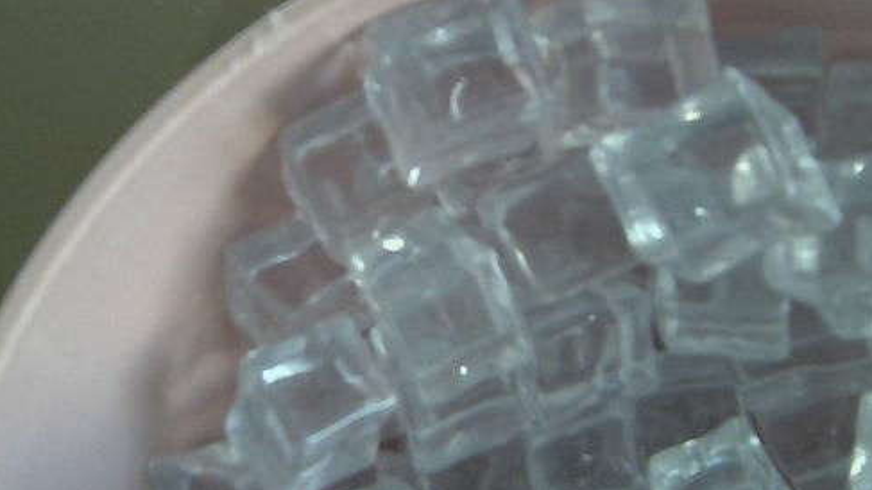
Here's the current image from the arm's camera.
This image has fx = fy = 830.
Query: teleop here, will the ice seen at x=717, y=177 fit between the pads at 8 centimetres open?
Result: yes
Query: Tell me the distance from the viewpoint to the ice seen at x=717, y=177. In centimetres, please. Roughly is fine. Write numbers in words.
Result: fifteen centimetres
